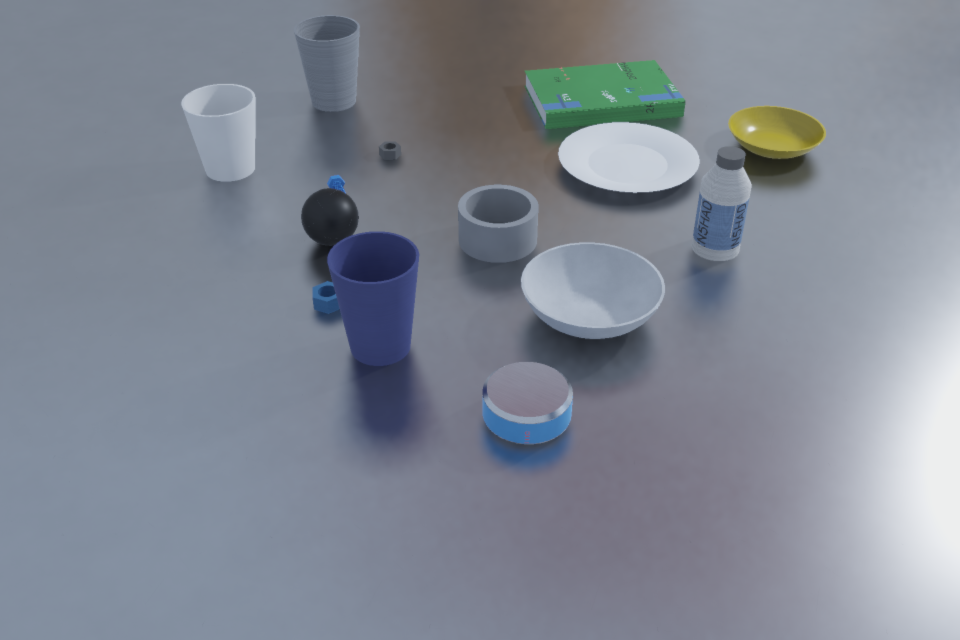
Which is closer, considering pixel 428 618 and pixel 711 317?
pixel 428 618

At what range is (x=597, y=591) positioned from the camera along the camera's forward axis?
0.83 meters

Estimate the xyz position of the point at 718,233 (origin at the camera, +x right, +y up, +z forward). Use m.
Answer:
(0.270, 0.098, 1.162)

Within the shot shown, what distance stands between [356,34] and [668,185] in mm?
485

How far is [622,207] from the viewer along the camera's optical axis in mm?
1275

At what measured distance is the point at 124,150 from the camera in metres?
1.39

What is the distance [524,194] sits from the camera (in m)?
1.21

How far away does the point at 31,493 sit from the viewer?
2.979ft

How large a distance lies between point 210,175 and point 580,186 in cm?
47.7

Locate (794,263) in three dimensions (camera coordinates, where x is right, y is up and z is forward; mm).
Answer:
(362, 65, 1181)

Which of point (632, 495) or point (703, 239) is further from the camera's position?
point (703, 239)

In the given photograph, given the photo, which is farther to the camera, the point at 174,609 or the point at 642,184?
the point at 642,184

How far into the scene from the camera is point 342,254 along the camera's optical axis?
3.346ft

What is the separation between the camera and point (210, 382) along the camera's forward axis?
1.02 meters

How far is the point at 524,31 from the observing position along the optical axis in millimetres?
1699

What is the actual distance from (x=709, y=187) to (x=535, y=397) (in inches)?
13.85

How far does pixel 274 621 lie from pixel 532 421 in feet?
0.93

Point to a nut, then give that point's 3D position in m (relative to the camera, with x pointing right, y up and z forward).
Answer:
(325, 298), at (-0.166, 0.023, 1.102)
